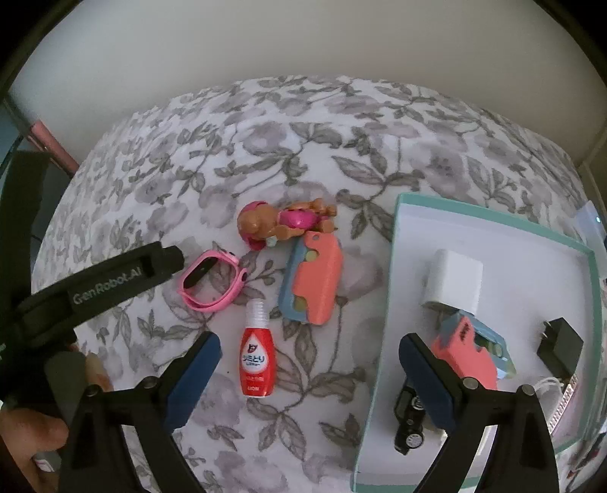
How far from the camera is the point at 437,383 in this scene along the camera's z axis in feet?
0.228

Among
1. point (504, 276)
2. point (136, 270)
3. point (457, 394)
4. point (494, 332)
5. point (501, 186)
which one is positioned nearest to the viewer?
point (457, 394)

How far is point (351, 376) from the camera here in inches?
6.32

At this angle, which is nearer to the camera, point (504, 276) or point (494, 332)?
point (494, 332)

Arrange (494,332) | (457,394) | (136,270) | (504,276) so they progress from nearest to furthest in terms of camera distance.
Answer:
(457,394), (136,270), (494,332), (504,276)

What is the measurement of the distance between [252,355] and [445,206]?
0.638 feet

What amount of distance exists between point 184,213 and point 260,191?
0.095 m

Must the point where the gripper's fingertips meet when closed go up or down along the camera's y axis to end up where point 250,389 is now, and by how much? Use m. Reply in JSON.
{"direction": "down", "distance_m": 0.051}

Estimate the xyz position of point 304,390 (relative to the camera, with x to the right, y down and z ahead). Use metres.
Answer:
(-0.003, 0.094, 0.162)

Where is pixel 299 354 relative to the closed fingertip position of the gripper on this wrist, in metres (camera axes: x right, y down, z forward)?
(-0.008, 0.031, 0.043)

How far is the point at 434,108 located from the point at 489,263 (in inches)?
9.48

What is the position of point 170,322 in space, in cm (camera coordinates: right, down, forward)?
(-13.4, 5.4, 19.6)

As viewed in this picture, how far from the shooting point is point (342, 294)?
0.182m

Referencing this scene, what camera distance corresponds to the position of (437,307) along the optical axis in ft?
0.497

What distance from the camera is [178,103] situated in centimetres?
36.9

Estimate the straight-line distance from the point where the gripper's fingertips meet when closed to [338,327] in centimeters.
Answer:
5.2

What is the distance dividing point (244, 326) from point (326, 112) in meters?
0.277

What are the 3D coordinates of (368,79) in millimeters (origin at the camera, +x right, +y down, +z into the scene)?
(100, -311, 283)

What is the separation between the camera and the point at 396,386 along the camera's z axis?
150mm

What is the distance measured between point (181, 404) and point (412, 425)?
0.132 metres

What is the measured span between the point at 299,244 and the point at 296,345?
0.079m

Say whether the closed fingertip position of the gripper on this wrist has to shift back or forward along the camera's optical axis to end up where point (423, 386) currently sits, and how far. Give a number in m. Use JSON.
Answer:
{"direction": "back", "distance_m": 0.049}

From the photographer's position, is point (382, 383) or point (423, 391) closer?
point (423, 391)

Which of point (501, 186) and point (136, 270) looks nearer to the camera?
point (136, 270)

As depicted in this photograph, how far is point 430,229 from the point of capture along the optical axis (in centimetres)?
18.3

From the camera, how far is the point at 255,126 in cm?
26.8

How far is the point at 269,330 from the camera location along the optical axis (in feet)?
0.565
